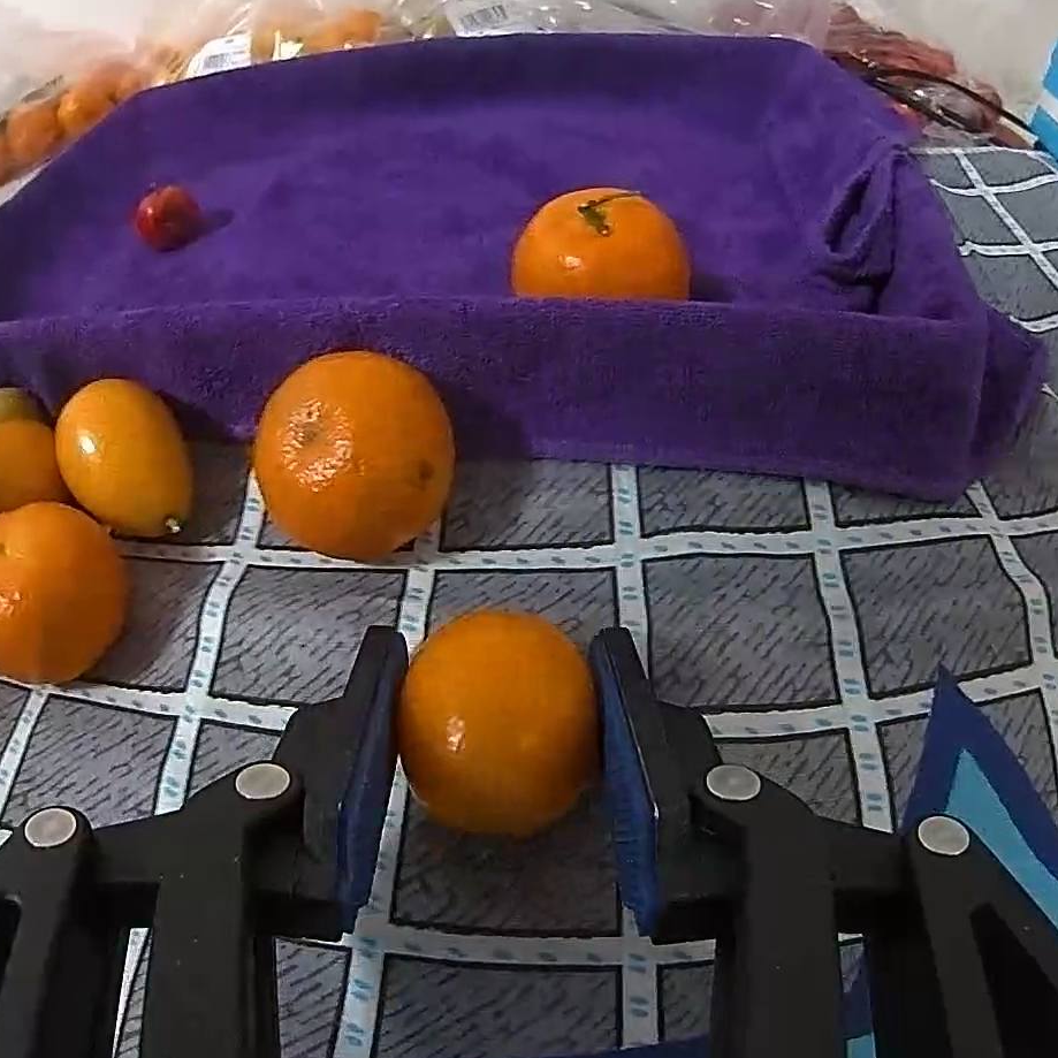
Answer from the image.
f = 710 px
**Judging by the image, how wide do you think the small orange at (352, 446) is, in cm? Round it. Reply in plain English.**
The estimated width of the small orange at (352, 446) is 4 cm.

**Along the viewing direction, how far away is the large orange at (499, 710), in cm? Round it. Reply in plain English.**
The large orange at (499, 710) lies at roughly 10 cm from the camera.

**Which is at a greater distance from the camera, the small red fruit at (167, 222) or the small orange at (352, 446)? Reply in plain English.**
Depth comparison of the small red fruit at (167, 222) and the small orange at (352, 446): the farther is the small red fruit.

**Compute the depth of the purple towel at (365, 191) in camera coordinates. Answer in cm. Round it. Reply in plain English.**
Along the camera's viewing axis, the purple towel at (365, 191) is 25 cm out.

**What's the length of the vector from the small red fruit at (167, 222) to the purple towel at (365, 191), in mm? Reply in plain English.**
The small red fruit at (167, 222) and the purple towel at (365, 191) sit about 75 mm from each other.

